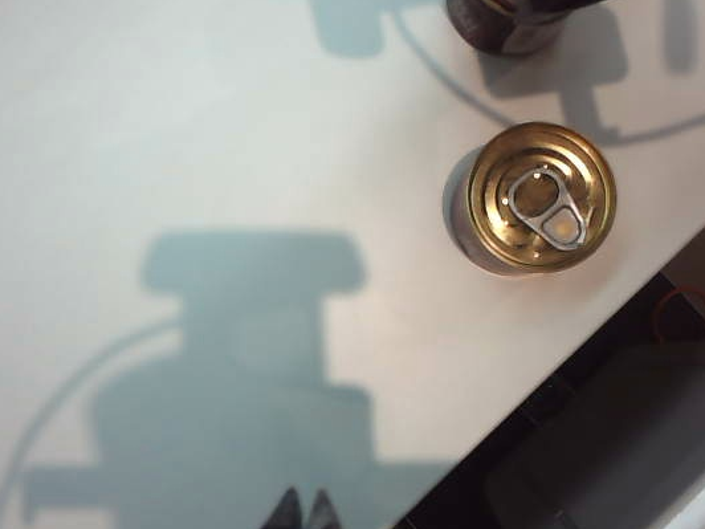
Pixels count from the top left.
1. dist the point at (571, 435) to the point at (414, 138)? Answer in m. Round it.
0.60 m.
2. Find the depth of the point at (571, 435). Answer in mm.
737 mm.
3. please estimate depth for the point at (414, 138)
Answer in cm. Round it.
25 cm.
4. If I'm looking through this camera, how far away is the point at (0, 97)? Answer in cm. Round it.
25 cm.
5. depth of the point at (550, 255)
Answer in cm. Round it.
21 cm.
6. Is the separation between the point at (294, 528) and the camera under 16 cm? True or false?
True.
